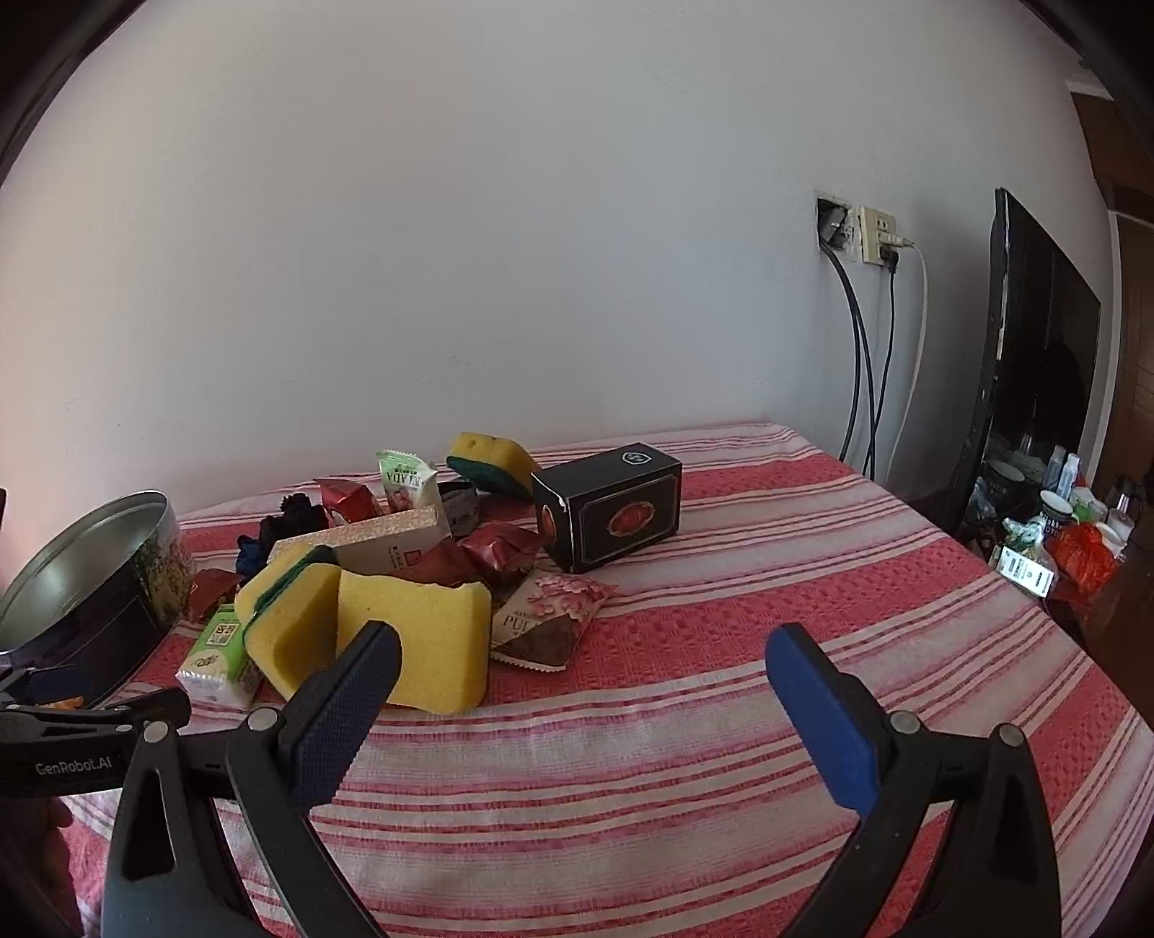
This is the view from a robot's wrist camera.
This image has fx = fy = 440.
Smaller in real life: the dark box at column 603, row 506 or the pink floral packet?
the pink floral packet
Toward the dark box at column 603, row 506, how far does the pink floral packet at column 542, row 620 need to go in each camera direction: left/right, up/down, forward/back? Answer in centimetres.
3.3cm right; 5.7cm up; 4.5cm forward
